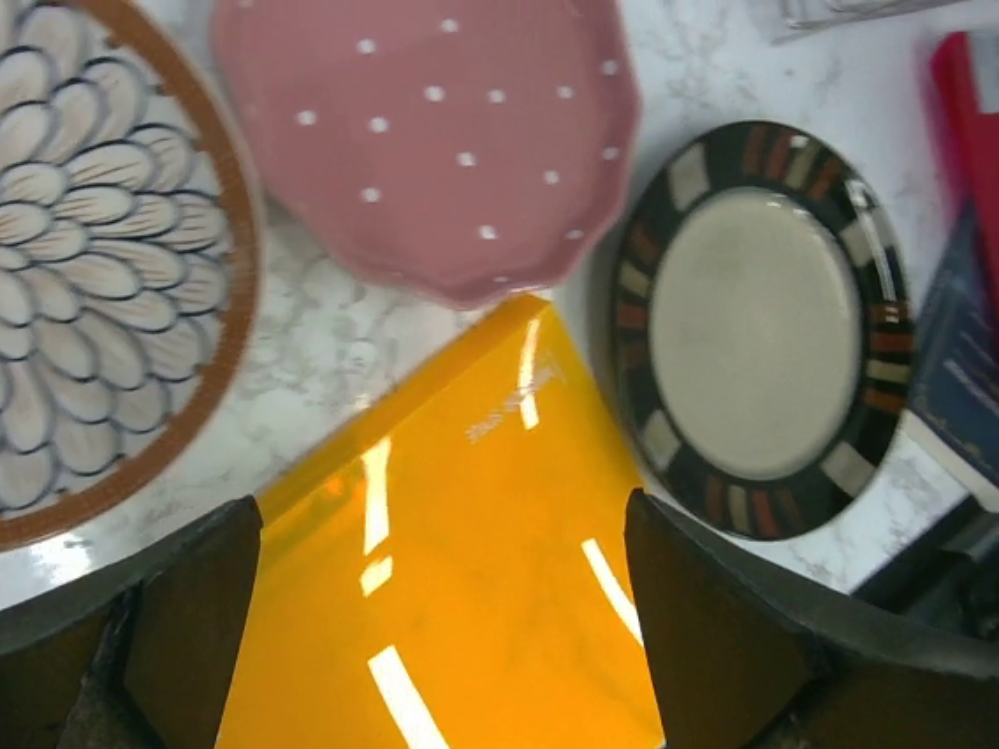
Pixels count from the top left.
> If this image were projected onto a see-through screen, is the patterned plate located at (762, 326) on the left or right for viewers behind the screen?
Left.
> Starting from the centre of the picture, which direction leads toward the patterned plate located at (762, 326), left or right?
Right.
